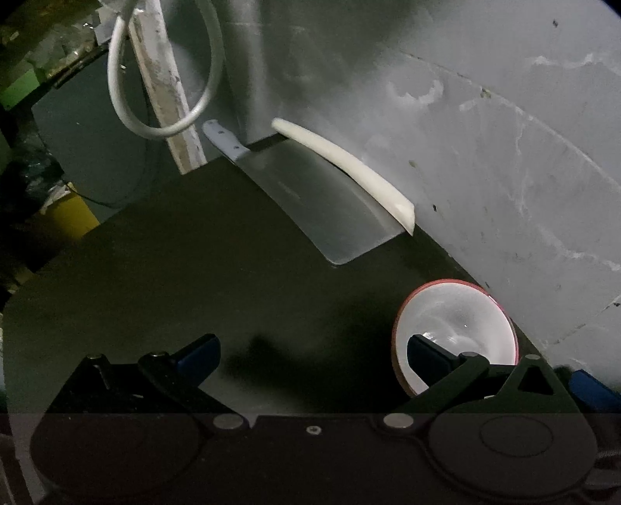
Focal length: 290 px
The distance separating the cleaver near <311, 194> and the dark countertop near <194, 280> is roughly 5 inches.
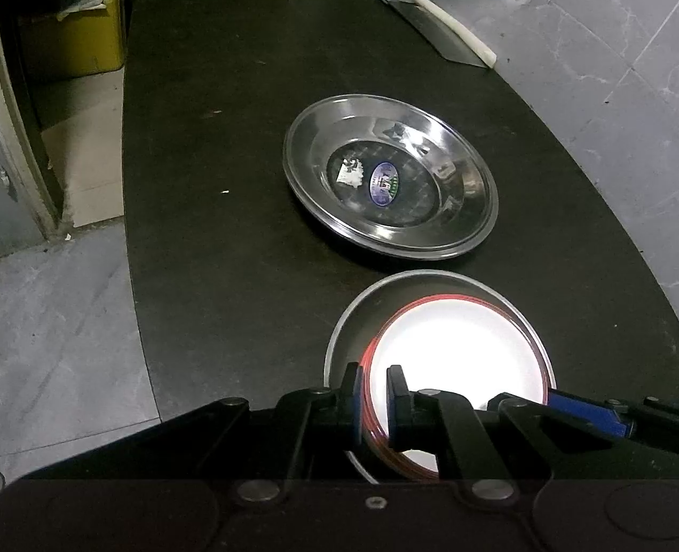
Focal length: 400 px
The distance separating the white handle near <459, 30> and the wide steel plate near <456, 210> is roughly 16 inches.
